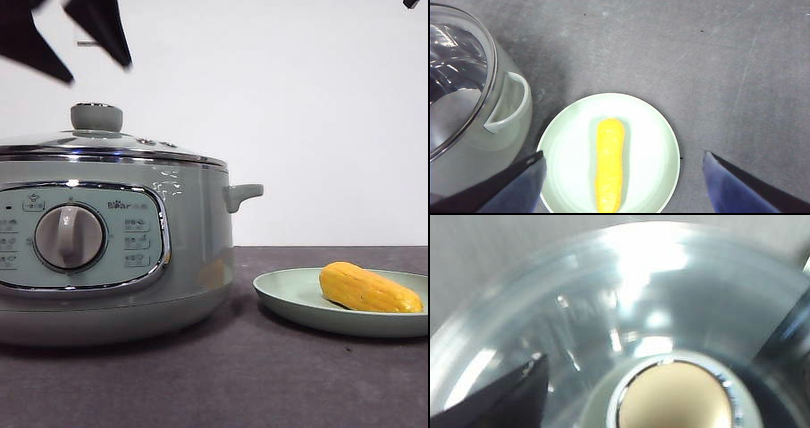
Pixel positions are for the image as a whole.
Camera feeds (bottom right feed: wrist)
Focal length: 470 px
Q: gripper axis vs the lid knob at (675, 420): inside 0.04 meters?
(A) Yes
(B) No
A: A
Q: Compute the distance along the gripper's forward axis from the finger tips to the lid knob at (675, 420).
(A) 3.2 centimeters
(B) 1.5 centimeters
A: B
